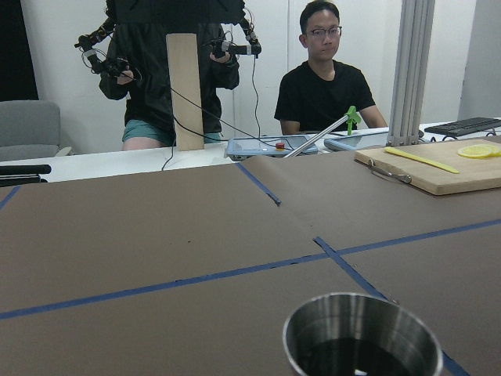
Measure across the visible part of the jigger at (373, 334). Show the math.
Real size ≈ 6.4 cm
Edge pixels: (282, 334), (434, 334)
Apparent size = 434 - 282 = 152 px
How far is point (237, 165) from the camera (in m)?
0.736
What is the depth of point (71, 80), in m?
2.240
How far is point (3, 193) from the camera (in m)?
0.616
